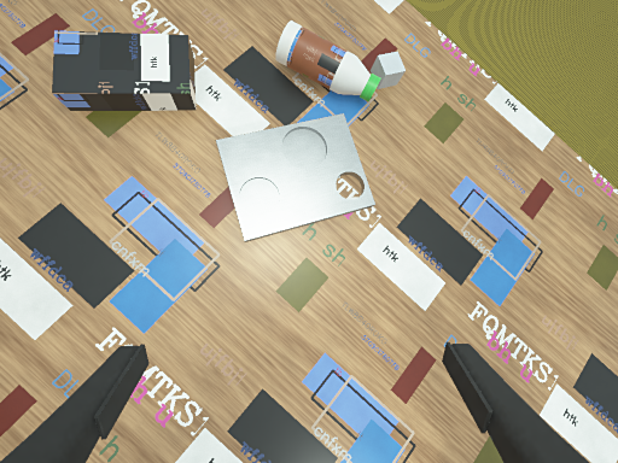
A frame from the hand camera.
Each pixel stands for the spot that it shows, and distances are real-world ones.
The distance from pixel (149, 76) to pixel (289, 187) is 19.1 cm.
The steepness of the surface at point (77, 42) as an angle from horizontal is 0 deg.
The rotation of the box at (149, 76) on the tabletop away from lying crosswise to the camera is 6 deg.
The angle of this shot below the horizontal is 76 deg.
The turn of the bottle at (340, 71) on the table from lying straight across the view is 26 deg.
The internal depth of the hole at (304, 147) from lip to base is 0.6 cm.
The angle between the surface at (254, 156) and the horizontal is 0 deg.
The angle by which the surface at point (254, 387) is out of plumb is 90 deg.
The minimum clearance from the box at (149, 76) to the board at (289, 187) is 4.8 cm.
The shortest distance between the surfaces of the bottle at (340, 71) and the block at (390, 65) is 0.9 cm.
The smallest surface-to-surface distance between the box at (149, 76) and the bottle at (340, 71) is 9.8 cm.
